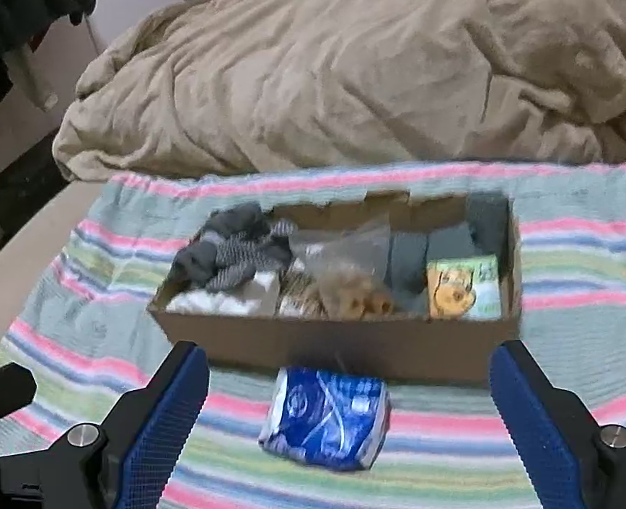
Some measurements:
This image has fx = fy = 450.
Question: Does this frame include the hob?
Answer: Nope.

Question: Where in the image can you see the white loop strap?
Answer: There isn't a white loop strap in this view.

Question: Where in the image can you see the rumpled tan duvet?
Answer: x=464, y=41

